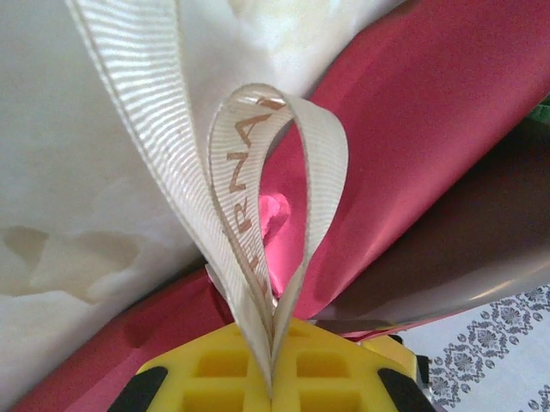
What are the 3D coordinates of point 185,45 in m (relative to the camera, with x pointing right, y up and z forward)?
(-0.017, 0.033, 0.068)

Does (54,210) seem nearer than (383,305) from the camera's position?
Yes

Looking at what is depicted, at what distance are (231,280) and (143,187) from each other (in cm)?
3.7

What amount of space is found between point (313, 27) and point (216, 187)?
50 millimetres

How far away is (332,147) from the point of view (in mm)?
73

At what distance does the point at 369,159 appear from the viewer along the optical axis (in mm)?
96

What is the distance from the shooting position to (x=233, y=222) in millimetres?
76

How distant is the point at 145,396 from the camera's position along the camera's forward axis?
56mm

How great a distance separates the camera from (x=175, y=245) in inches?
4.56

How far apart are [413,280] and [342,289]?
21mm

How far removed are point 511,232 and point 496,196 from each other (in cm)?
1.2

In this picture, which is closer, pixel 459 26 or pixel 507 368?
pixel 459 26

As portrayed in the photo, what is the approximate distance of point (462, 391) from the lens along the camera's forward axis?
575mm

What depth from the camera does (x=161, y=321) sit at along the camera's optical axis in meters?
0.116

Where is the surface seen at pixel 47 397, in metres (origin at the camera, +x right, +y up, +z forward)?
(-0.076, -0.064, 0.114)

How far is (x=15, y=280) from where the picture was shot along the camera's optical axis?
0.264 feet

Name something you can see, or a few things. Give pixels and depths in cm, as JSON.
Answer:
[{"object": "ribbon", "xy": [249, 172], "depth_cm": 8.4}, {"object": "paper", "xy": [429, 130], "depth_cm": 9.2}]

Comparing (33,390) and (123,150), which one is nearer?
(123,150)
